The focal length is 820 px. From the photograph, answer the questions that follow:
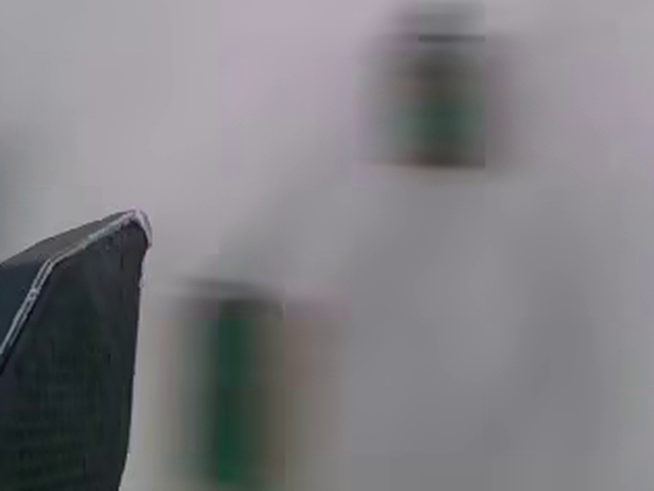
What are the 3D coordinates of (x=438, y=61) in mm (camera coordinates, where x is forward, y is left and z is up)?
(217, -30, 50)

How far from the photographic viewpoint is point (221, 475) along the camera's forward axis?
0.570 feet

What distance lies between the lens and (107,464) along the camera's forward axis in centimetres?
8.8

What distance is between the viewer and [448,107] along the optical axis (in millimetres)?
210

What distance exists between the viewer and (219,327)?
188 mm

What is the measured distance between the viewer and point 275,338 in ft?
0.611

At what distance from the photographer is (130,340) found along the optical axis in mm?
101

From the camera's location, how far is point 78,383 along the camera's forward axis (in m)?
0.082

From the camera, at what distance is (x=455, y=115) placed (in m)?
0.209

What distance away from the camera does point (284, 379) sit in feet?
0.597
